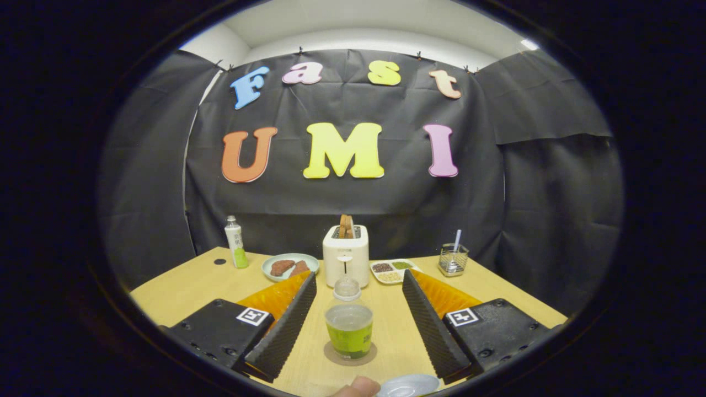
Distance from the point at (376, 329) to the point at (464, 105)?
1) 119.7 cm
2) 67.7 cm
1) 119.7 cm
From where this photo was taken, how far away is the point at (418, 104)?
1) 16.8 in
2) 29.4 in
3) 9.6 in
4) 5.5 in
2) 29.4 in
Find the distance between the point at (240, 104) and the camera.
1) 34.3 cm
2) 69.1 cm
2) 69.1 cm
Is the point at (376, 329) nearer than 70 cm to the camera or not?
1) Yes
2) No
1) Yes
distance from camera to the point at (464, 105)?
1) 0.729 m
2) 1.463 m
1) 0.729 m
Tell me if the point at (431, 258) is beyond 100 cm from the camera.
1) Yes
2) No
2) No
